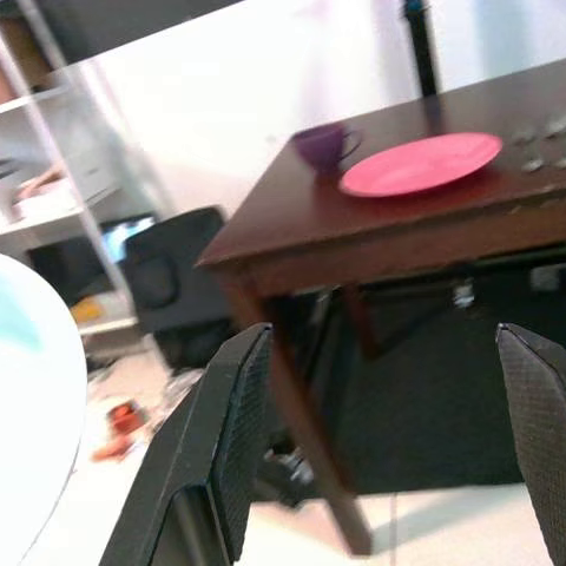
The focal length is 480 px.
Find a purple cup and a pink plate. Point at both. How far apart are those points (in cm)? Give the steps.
Purple cup: pixel (321, 144), depth ~ 73.7 cm
Pink plate: pixel (425, 164), depth ~ 64.7 cm
Offset in the image plane ~ 15.2 cm
Depth offset = 73.7 - 64.7 = 9.0 cm
Distance = sqrt(offset in the image plane**2 + depth offset**2) = sqrt(15.2**2 + 9.0**2) = 17.7 cm
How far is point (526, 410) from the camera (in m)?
0.095
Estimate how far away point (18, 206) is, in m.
1.363
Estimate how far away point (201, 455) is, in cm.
7.0
